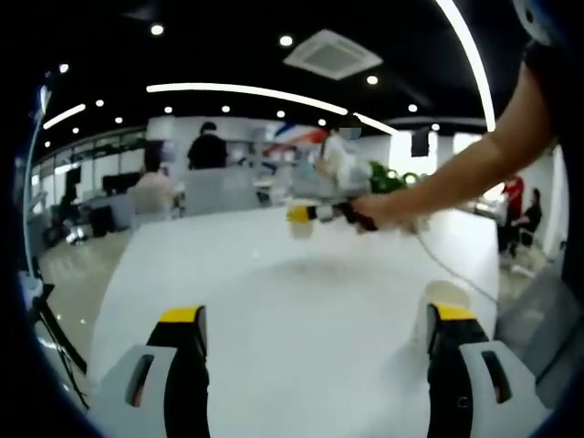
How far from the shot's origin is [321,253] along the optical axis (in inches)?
23.21

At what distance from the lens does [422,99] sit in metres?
2.98

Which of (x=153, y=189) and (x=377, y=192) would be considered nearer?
(x=377, y=192)

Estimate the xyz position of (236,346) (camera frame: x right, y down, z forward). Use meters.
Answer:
(-0.112, 0.184, 0.236)

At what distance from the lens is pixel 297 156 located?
530.4cm

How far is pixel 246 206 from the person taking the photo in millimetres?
1150

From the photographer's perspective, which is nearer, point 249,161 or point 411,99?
point 411,99

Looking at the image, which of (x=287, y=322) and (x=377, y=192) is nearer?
(x=287, y=322)

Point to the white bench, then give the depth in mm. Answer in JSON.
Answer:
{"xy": [274, 310], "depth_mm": 329}

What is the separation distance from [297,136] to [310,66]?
141.46 inches

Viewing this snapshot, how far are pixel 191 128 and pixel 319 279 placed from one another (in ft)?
17.07

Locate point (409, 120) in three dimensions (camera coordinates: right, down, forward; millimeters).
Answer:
(2593, -2729, 4148)

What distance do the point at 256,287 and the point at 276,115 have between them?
5.68 metres

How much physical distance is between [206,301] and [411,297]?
0.43 metres

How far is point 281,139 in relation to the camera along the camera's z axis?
526.6 cm

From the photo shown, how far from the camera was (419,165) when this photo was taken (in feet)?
15.96

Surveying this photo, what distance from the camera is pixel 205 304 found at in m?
0.32

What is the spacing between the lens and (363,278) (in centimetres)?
45.1
